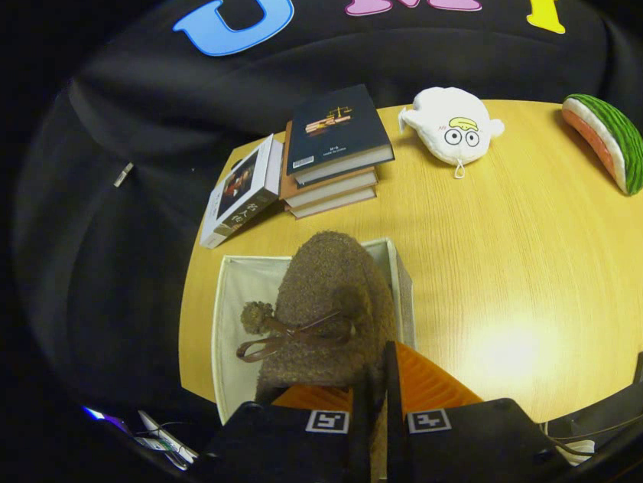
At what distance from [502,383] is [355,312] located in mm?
296

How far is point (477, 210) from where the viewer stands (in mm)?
349

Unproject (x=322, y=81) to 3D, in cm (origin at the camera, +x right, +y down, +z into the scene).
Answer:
(-3.0, -49.9, 56.0)

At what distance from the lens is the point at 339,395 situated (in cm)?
8.7

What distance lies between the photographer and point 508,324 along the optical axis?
0.839ft

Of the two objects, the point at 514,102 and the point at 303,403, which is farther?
the point at 514,102

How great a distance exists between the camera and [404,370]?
0.324ft

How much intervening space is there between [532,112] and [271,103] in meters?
0.724

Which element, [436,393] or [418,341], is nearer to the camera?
[436,393]

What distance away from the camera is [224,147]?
2.554 feet

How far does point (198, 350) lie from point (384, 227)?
1.625ft

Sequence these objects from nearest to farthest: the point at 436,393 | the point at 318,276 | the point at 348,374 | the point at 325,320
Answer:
the point at 436,393, the point at 348,374, the point at 325,320, the point at 318,276

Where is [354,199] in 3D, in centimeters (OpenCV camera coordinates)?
(5.7, -8.7, 44.4)

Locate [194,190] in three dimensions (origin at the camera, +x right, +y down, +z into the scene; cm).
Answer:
(-52.2, -22.8, 90.2)

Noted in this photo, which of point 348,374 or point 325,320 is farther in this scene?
point 325,320

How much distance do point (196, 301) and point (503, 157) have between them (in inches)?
29.40

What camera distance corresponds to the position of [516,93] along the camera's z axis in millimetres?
462

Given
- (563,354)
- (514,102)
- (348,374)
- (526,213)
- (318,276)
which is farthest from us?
(514,102)

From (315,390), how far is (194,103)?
2.794 ft

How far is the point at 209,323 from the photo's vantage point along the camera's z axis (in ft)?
1.568

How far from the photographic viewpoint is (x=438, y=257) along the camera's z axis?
34.6cm

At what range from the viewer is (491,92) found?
492 millimetres

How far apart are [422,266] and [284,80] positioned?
65.0 cm
